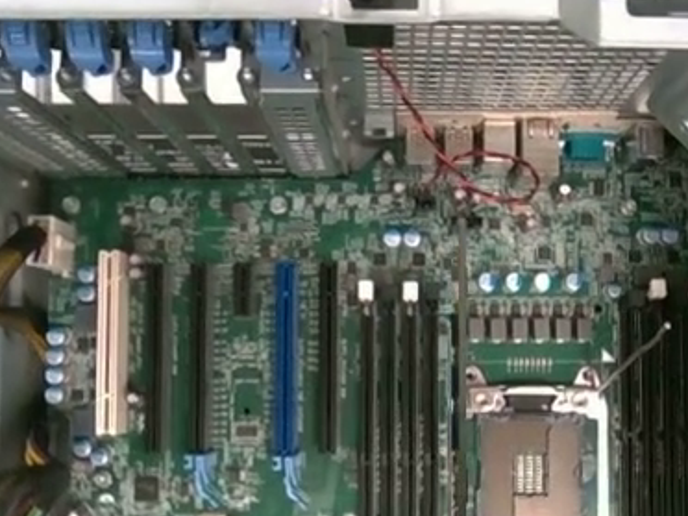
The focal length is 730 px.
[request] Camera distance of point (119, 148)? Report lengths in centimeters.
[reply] 33.0cm
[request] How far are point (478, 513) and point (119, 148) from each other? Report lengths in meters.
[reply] 0.232m
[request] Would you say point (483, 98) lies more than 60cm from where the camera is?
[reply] no
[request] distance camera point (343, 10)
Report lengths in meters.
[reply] 0.214m
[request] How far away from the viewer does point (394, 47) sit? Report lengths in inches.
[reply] 9.4in
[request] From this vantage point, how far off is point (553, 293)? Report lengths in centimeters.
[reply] 34.7cm
